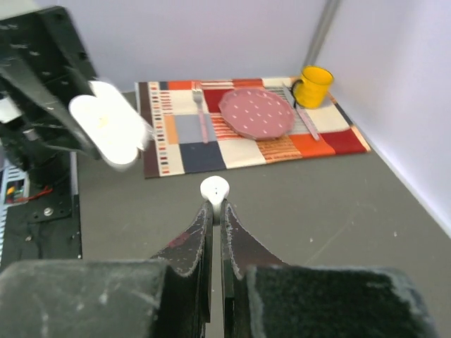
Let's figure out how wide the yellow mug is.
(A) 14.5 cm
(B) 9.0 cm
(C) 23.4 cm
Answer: B
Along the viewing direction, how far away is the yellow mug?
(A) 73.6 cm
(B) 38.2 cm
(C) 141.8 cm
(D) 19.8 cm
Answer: A
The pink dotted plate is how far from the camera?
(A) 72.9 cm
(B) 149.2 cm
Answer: A
